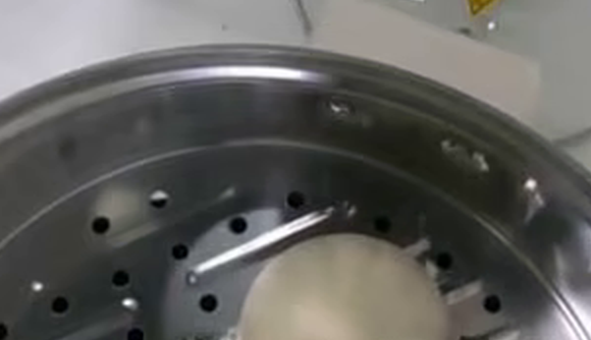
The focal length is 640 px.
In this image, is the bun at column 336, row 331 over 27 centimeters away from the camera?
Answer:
No.
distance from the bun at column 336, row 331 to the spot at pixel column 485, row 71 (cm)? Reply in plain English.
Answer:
I'd say 9.8 centimeters.
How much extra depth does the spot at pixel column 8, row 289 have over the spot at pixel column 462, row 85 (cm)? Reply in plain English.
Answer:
3.2 centimeters behind.
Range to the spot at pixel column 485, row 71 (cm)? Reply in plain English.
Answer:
Roughly 21.4 centimeters.
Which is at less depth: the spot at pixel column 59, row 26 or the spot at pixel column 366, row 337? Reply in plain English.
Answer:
The spot at pixel column 366, row 337 is closer.
